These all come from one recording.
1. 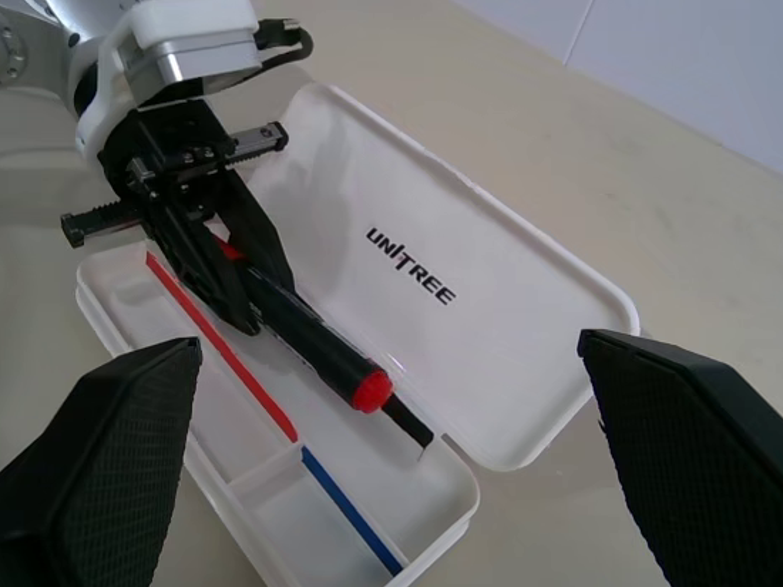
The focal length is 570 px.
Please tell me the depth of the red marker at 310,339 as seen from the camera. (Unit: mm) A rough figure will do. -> 243 millimetres.
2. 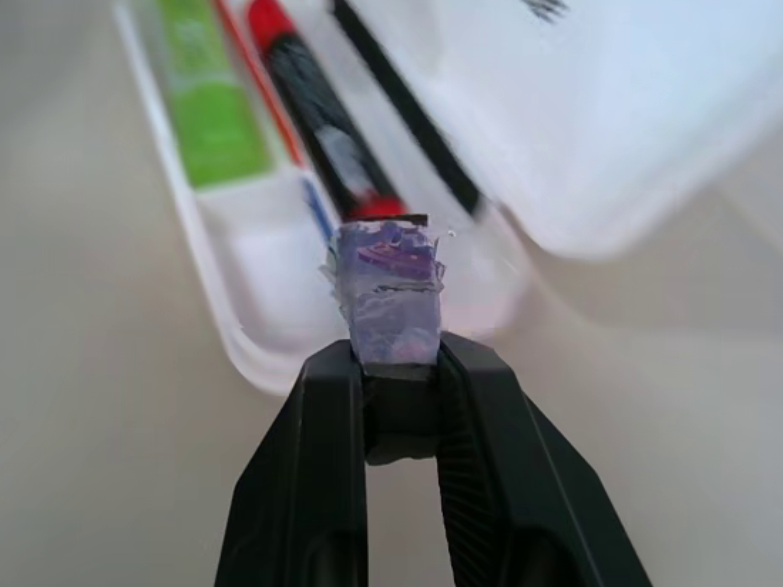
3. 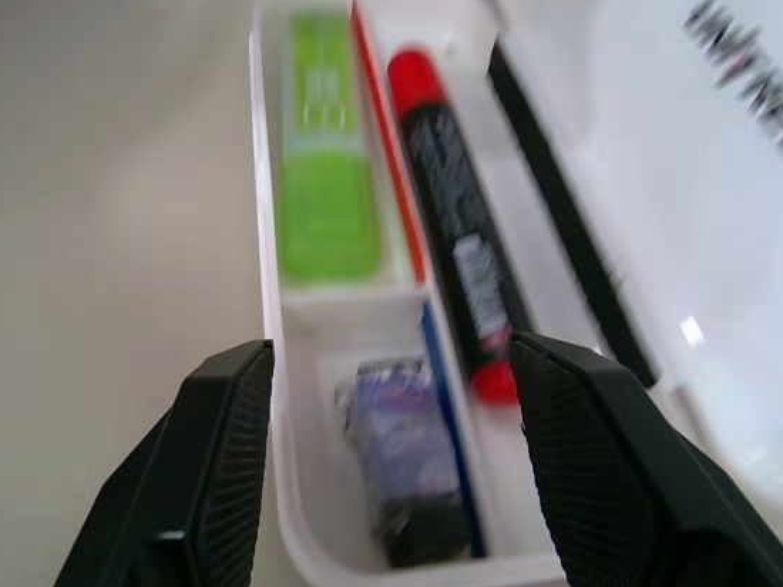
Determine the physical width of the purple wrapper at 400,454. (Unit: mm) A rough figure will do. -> 23 millimetres.
